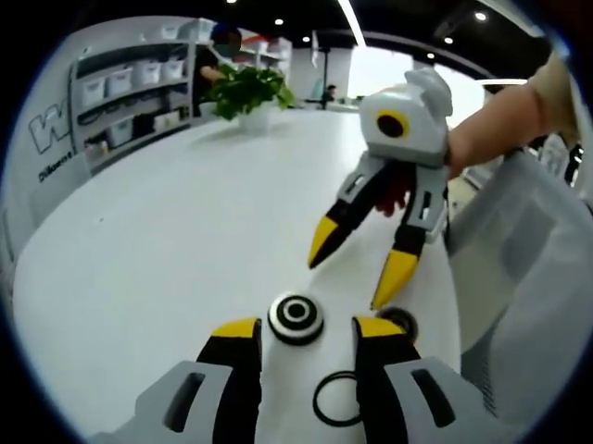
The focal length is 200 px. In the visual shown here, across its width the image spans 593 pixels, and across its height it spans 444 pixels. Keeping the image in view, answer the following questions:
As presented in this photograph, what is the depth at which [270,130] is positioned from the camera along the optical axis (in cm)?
72.3

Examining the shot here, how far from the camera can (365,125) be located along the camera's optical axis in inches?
5.65

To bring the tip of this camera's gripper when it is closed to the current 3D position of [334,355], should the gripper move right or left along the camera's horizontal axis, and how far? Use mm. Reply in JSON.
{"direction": "right", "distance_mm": 21}

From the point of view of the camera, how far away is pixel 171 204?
0.282 m

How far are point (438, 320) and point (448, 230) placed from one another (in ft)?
0.527

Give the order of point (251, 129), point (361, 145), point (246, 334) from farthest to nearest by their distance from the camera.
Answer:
point (251, 129) → point (361, 145) → point (246, 334)

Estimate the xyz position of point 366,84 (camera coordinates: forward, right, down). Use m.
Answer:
(3.610, 1.501, -3.414)

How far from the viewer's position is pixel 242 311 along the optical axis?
15.4 centimetres

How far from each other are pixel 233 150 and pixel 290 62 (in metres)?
4.493

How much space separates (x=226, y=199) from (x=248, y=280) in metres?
0.167

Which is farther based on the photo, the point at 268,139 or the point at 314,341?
the point at 268,139

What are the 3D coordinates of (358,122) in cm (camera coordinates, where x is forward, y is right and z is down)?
(110.6, 35.2, -67.8)

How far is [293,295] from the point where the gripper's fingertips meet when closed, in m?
0.037

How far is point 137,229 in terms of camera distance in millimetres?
228

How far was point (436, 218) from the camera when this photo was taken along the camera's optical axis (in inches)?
4.91

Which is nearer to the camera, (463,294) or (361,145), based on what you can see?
(463,294)

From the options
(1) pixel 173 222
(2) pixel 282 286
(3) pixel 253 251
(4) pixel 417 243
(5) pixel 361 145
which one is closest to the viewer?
(4) pixel 417 243

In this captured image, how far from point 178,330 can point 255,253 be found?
0.116 metres

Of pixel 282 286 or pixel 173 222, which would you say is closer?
pixel 282 286

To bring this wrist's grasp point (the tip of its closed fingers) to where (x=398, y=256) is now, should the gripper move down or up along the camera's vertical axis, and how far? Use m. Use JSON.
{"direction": "up", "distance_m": 0.037}

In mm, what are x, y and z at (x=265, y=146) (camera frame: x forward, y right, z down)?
(535, -111, -238)

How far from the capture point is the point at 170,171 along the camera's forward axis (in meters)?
0.406

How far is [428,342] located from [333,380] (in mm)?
92

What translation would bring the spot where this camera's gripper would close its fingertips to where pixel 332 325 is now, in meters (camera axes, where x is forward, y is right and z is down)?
(0.033, 0.020, 0.022)

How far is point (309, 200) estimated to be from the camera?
11.84 inches

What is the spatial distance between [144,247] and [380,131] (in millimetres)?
304

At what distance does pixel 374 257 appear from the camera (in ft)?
0.692
